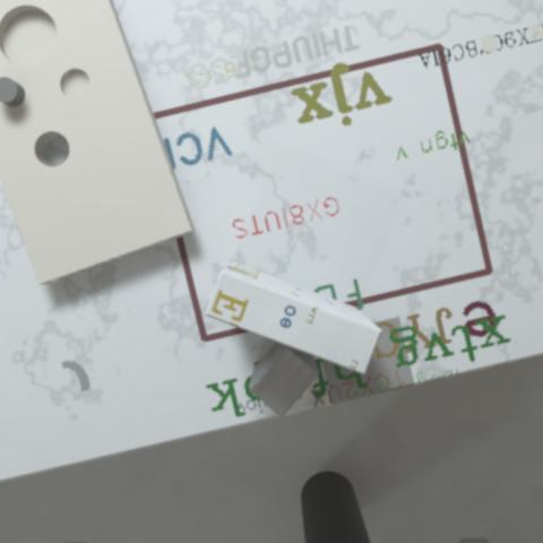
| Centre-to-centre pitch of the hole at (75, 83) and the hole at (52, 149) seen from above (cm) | 3.4 |
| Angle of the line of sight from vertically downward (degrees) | 3 |
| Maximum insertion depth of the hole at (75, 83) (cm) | 0.4 |
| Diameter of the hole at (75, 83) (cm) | 1.5 |
